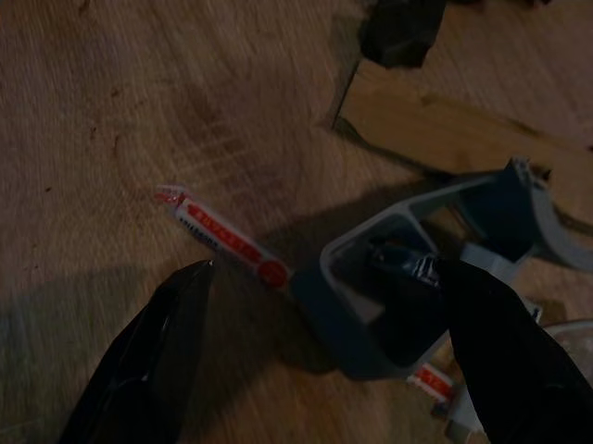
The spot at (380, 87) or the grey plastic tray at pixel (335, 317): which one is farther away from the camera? The spot at (380, 87).
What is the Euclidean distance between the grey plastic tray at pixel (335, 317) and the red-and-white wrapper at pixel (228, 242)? 5.3 cm.
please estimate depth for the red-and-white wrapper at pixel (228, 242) 14.6 cm.
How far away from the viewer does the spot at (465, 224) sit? 16.5 cm.
